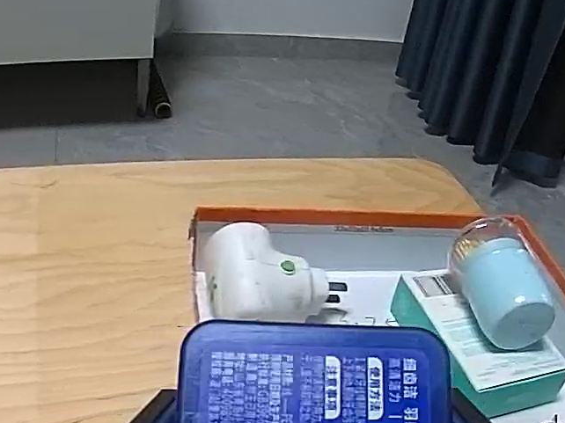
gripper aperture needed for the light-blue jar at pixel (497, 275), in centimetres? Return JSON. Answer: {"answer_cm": 4.6}
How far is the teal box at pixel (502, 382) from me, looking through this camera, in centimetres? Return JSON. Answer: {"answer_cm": 33.2}
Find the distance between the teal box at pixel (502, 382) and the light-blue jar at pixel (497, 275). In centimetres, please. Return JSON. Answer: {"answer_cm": 5.9}
